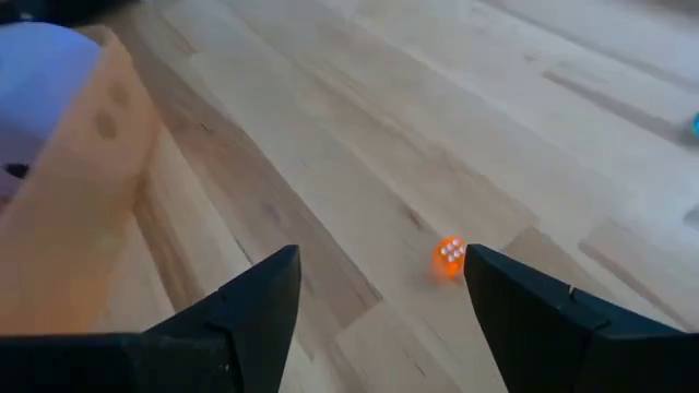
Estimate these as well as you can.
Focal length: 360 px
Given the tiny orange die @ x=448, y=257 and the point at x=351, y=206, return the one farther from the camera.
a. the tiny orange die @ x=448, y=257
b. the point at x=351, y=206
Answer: b. the point at x=351, y=206
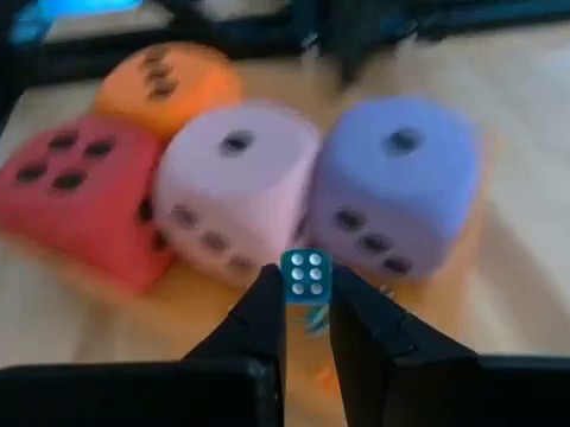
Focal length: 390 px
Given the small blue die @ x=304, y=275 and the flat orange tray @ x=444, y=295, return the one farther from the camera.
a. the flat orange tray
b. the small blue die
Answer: a. the flat orange tray
